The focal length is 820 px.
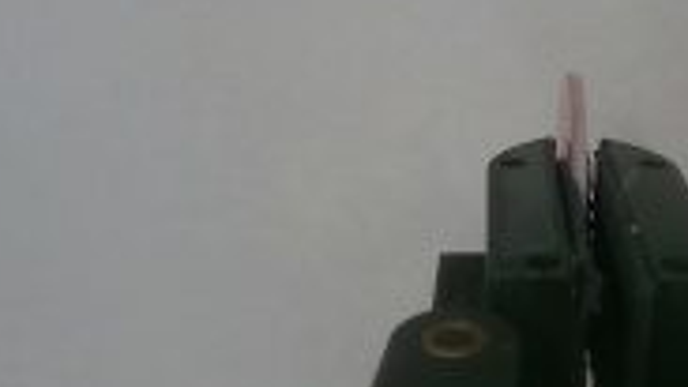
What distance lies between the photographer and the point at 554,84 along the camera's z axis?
0.152 m

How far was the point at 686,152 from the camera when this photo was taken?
0.457 feet

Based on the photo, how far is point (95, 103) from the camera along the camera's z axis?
179mm

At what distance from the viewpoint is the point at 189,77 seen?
175mm

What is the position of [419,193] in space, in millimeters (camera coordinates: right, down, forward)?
(14, 0, 151)

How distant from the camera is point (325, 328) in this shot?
145 mm

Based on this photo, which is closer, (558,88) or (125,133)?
(558,88)

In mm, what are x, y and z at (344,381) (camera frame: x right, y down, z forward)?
(1, 32, 140)

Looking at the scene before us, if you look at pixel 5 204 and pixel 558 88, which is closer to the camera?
pixel 558 88

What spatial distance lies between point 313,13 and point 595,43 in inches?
2.33

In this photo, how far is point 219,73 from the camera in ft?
0.571

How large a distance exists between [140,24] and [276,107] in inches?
1.57

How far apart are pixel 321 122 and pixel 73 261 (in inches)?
2.08

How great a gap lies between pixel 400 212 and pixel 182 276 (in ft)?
0.136

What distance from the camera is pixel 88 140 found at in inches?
6.91

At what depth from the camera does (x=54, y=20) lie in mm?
191
